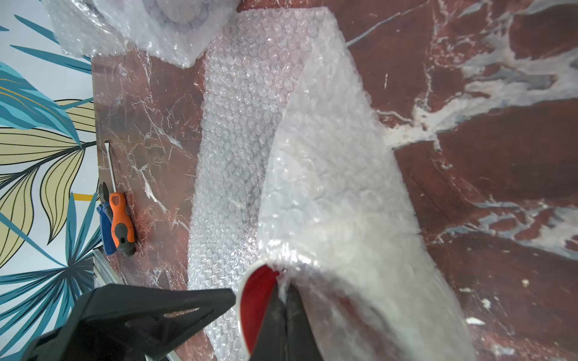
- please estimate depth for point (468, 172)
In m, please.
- The camera is 0.112m from point (468, 172).
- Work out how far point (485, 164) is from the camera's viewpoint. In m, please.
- Depth: 0.108m.
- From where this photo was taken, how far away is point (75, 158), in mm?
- Around 466mm.
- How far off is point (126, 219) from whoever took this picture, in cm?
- Somewhere near 36.7cm.
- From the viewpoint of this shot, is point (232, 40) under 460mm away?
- yes
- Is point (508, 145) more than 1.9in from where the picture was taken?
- yes
